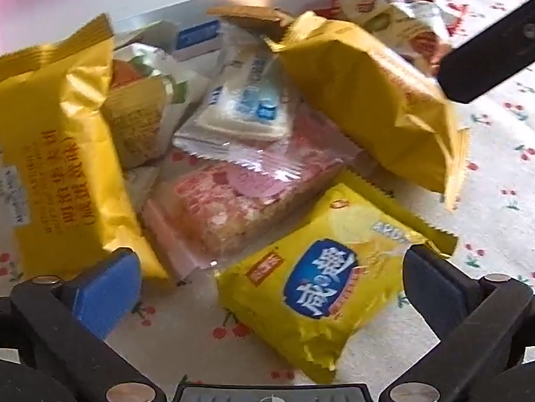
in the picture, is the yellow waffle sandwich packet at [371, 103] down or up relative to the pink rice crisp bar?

Up.

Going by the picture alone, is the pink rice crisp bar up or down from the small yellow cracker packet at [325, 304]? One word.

Up.

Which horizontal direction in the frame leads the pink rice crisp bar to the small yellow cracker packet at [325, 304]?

Right.

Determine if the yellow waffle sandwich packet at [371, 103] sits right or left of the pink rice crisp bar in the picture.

Right.

